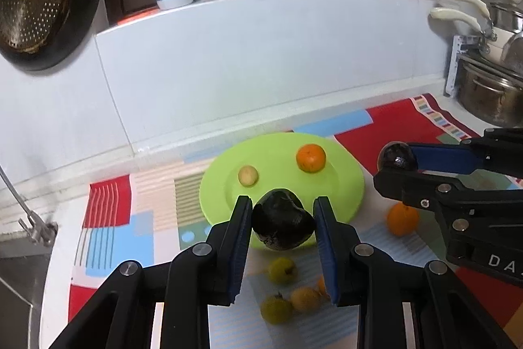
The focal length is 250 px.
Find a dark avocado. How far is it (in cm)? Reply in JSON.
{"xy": [281, 226], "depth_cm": 10.7}
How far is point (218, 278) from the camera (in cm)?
6.9
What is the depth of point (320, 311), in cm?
19.2
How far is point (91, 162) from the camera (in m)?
0.33
